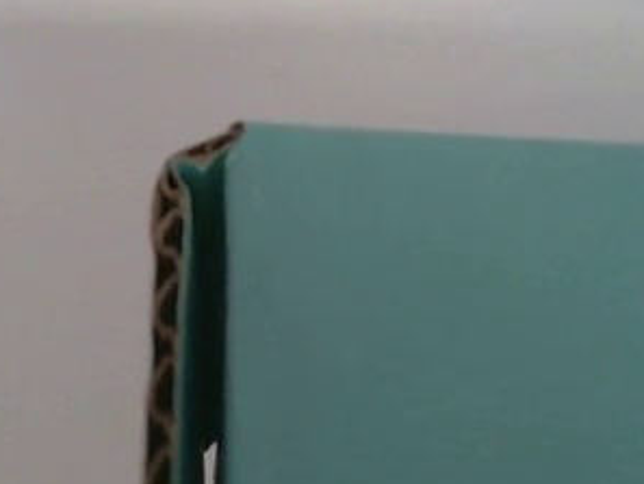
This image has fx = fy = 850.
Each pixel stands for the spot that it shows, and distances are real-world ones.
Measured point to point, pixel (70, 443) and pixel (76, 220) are 0.053 metres apart.
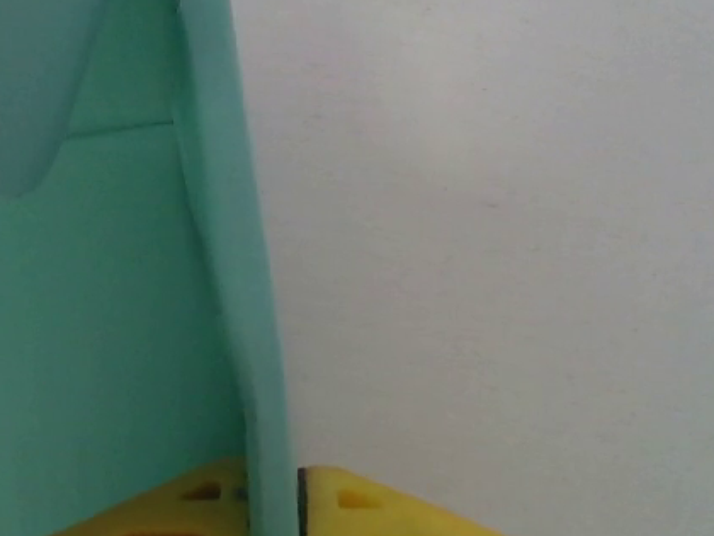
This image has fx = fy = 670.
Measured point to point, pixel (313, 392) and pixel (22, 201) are 0.054 metres apart.
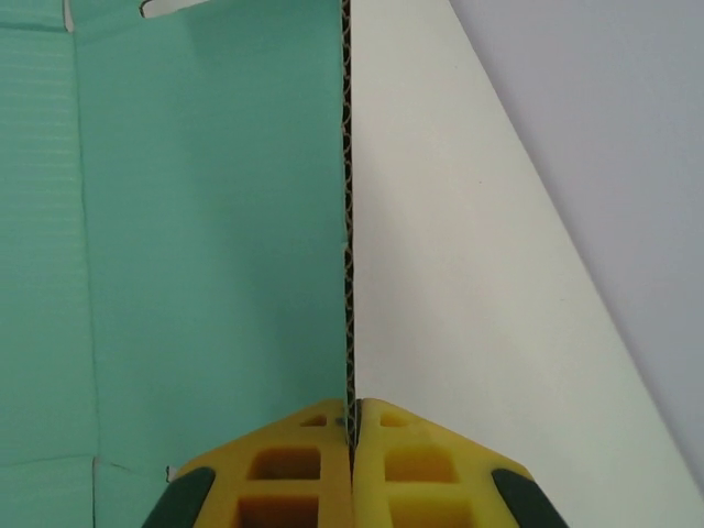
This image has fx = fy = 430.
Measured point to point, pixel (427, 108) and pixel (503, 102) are 0.141 metres apart.
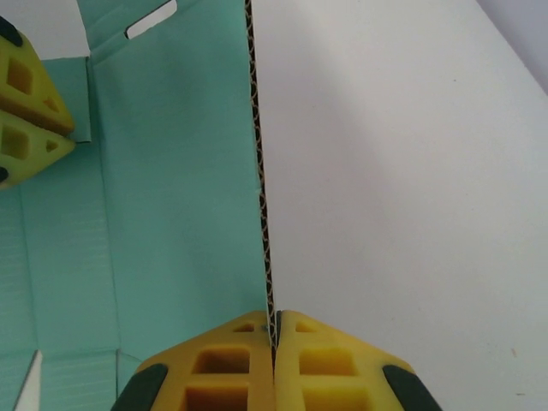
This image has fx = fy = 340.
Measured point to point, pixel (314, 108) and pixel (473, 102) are 0.167 metres apart.
